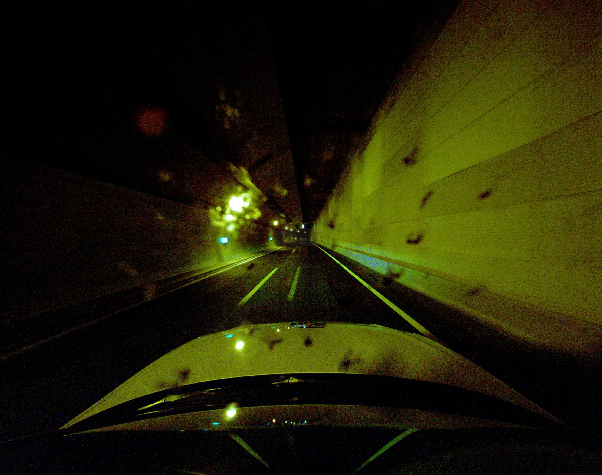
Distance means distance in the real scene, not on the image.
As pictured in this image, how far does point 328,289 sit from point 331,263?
6.26 metres

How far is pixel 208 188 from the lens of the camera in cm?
1132

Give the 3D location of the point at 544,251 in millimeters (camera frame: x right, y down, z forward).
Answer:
(3838, 242, 3604)

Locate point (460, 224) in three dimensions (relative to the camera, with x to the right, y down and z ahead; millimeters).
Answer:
(3848, -290, 5574)

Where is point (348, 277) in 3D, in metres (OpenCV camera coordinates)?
(1.59, 1.50, 8.31)

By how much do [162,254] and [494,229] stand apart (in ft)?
33.3

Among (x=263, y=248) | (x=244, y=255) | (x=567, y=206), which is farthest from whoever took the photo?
(x=263, y=248)

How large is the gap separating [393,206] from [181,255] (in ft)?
31.2

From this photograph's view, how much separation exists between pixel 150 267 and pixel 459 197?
381 inches

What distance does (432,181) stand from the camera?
6.83 m

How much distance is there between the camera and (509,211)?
422cm

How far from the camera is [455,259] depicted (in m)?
5.78

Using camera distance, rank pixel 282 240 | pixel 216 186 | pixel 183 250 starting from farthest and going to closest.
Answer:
1. pixel 282 240
2. pixel 216 186
3. pixel 183 250

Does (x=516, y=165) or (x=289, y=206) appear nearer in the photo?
(x=516, y=165)

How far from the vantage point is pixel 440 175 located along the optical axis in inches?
251

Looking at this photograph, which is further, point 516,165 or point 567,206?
point 516,165

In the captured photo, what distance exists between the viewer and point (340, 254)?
18.6 m

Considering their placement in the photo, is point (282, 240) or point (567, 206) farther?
point (282, 240)

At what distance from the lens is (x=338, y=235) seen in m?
27.1

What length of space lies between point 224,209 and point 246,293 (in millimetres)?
9260

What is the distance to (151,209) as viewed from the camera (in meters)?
7.97

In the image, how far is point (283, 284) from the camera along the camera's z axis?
7.20 meters

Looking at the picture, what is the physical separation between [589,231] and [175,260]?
36.7ft
